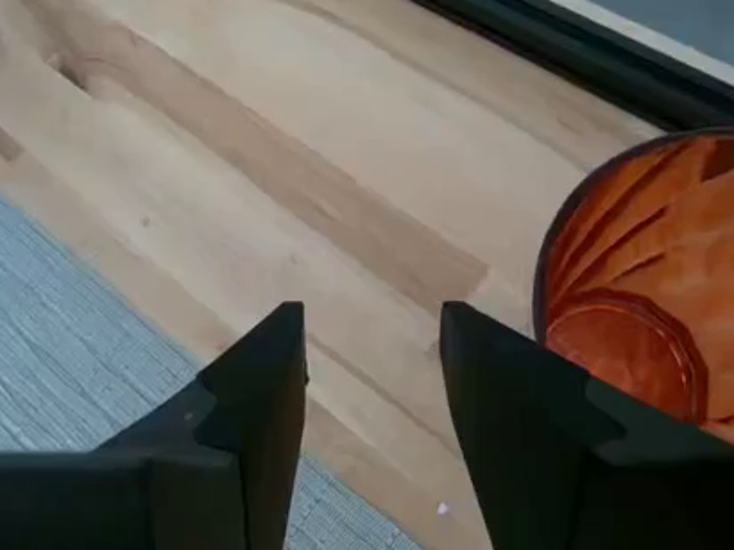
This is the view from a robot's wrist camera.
**Question:** The orange cup at (731, 294), left or right of the fingertips, and how much, in centimeters?
**Answer:** Right by 12.1 cm.

**Question:** Report the distance the orange cup at (731, 294) lies ahead of the fingertips along the gripper's heading. Answer in centimeters.
**Answer:** 7.3 cm.

